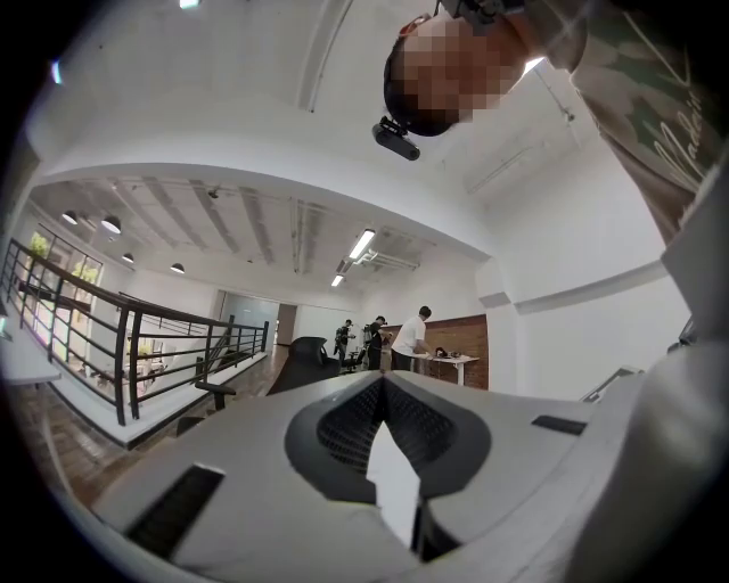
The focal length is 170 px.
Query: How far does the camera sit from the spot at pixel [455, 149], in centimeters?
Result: 166.7 cm
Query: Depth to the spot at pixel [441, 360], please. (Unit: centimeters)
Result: 211.6 cm
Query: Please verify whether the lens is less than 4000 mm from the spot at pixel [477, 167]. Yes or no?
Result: Yes
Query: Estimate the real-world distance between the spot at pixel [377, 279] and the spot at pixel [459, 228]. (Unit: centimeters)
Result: 368.7 cm
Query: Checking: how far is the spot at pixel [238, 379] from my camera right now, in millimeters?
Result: 2353 mm
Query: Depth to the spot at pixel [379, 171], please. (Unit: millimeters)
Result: 1450 mm
